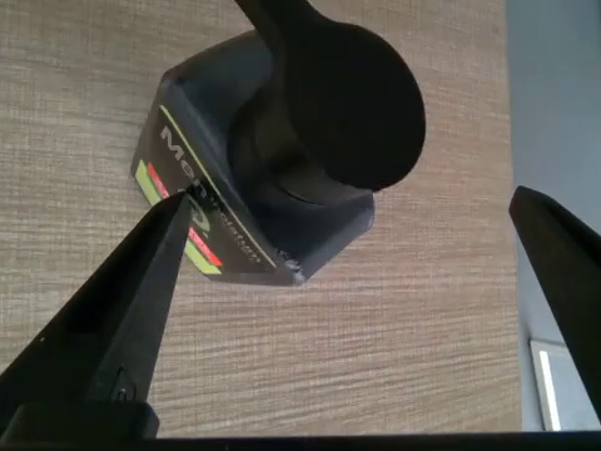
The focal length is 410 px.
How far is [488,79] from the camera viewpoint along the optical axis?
0.922 ft

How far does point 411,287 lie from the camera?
24.4cm

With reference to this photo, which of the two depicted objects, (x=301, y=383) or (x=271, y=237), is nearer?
(x=271, y=237)

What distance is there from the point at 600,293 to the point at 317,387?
162 millimetres

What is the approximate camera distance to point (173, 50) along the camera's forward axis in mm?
199

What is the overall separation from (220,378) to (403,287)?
0.116m

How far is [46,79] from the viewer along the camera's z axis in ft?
0.581

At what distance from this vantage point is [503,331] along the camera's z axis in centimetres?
27.1

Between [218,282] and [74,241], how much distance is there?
2.55 inches

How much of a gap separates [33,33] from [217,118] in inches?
4.98

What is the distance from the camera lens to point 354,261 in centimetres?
23.0

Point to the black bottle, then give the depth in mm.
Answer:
[256, 214], 111 mm

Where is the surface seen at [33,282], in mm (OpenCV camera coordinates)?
(-110, 23, 170)

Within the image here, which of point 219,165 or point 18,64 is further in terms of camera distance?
point 18,64

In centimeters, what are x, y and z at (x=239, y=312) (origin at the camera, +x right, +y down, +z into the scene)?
(-3.0, 4.3, 20.2)

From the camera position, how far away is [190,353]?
0.631 ft

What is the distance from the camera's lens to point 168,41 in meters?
0.198
